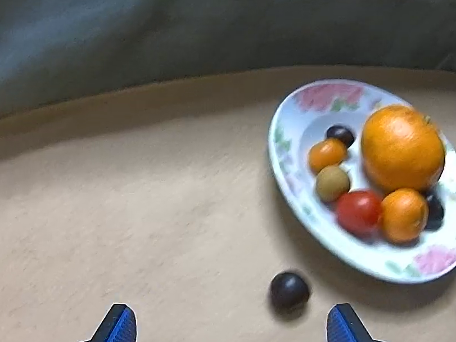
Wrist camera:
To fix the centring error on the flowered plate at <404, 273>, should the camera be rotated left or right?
right

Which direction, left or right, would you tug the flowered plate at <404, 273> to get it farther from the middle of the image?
right

